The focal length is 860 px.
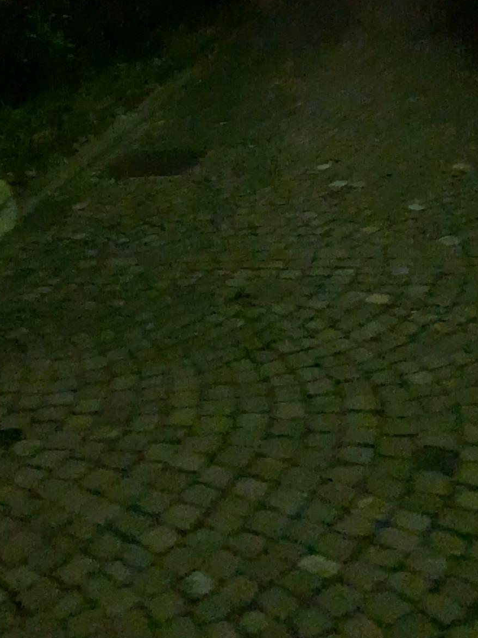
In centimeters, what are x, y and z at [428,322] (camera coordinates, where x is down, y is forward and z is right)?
(1, 316, 68)

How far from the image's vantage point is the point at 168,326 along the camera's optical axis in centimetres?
334

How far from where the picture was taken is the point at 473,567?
203cm

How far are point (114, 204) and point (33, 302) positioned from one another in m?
1.30

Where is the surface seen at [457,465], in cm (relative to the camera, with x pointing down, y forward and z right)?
(39, 240, 58)

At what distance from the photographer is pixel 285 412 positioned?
2.70 metres

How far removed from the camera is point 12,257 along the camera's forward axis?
13.9 feet

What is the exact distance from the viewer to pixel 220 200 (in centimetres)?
469

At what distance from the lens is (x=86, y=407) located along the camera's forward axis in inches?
113

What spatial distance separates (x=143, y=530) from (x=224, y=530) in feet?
0.69

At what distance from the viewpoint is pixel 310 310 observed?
3.34 m

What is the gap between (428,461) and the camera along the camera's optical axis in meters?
2.43

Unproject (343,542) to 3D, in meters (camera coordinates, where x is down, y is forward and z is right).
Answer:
(0.53, 2.15, 0.25)

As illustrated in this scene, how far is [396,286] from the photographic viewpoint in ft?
11.4
